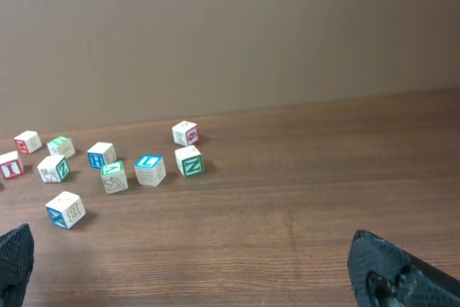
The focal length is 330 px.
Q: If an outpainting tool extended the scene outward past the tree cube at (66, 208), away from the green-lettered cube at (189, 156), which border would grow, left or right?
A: left
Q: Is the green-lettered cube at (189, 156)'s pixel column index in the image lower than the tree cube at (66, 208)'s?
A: no
